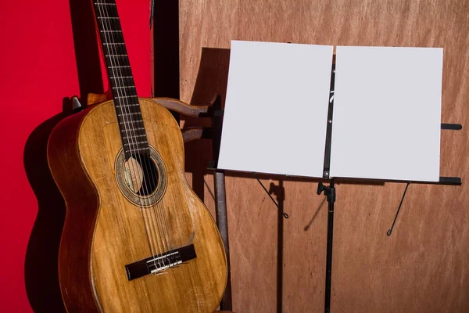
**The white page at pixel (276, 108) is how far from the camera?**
1.66 metres.

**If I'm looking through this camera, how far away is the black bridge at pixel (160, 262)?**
1.59 metres.

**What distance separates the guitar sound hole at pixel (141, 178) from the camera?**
1.64 metres.

